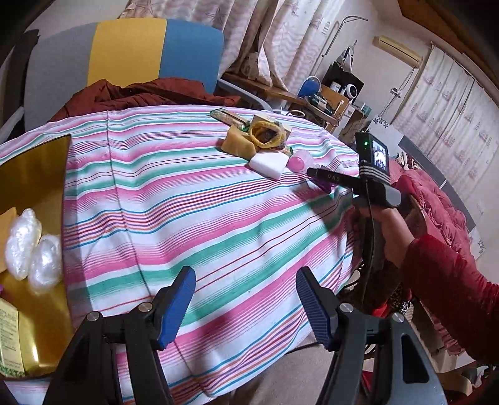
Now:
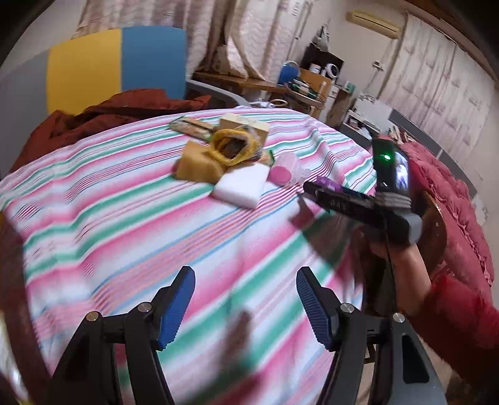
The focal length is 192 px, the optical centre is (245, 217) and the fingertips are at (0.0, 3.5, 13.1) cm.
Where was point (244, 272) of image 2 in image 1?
[269, 213]
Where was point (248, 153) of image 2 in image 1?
[277, 141]
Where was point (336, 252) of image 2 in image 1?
[333, 220]
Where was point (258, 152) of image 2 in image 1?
[283, 143]
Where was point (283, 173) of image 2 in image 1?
[298, 162]
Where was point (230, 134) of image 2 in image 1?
[266, 125]
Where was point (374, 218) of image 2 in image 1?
[360, 188]
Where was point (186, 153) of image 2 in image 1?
[230, 132]
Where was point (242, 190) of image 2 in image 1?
[270, 165]
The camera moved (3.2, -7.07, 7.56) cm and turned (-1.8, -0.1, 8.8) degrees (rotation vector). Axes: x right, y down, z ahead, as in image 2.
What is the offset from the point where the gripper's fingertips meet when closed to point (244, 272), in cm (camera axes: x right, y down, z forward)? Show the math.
Match in image 1: (269, 213)
Lens distortion: small
Without the rotation = (269, 213) rotated by (1.8, 0.1, -8.8) degrees = (268, 203)
Disparity in y = 203 - 272 = -69 px
Pixels from centre = 203 - 217 = -14 px
Depth = (focal length * move down - pixels from centre * move ahead) / disparity = (192 * (-7.07) - (-14) * 7.56) / (-69) = (-1357.44 - (-105.84)) / (-69) = -1251.6 / (-69) = 18.1 cm
Right of the camera = (x - centre x) * depth / focal length = (244 - 245) * 18.1 / 192 = -0.1 cm
Down from the camera = (y - centre y) * depth / focal length = (272 - 217) * 18.1 / 192 = 5.2 cm
Offset = (right, down, depth) - fingertips = (-0.1, 5.2, 18.1) - (0.0, 3.5, 13.1) = (-0.1, 1.7, 5.0) cm
If I closed now, would that point be between the fingertips? no
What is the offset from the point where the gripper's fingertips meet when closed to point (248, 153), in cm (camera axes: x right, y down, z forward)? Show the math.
Match in image 1: (277, 141)
Lens distortion: too large to triangulate
Depth by eye ≈ 24.4 cm
Right of the camera ≈ 0.4 cm
Down from the camera ≈ -8.6 cm
Offset = (right, down, depth) - fingertips = (0.4, -8.6, 24.4) - (0.0, 3.5, 13.1) = (0.4, -12.1, 11.3) cm
If I closed now, would that point be between the fingertips? no
